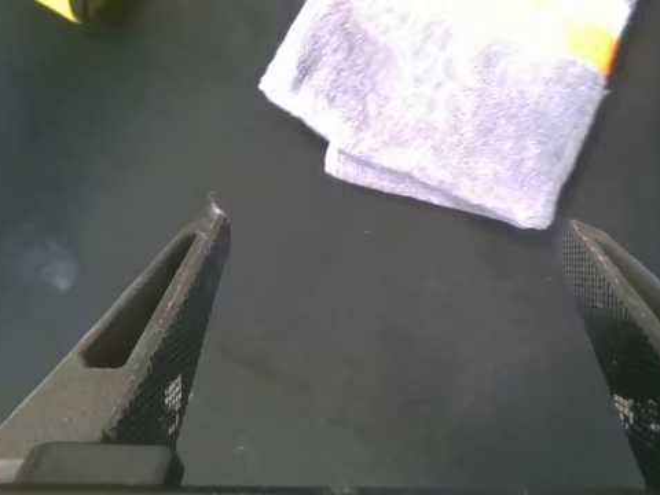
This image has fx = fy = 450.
> Is the spot at (212,461) more in the foreground than the spot at (468,134)?
no
> Between the spot at (316,212) and the spot at (385,440), how far is it? Reply in plain English.
From the spot at (385,440) to the spot at (316,212) it is 159 mm.
> Give me the depth of the spot at (264,121). Reply in plain English.
From the lens, the spot at (264,121) is about 303 mm away.
> depth of the spot at (316,212)
Reply in plain English.
The camera is separated from the spot at (316,212) by 298 mm.
> Tell me the distance from the viewpoint to the spot at (30,217). Reply in plain English.
The distance from the camera to the spot at (30,217) is 338 mm.
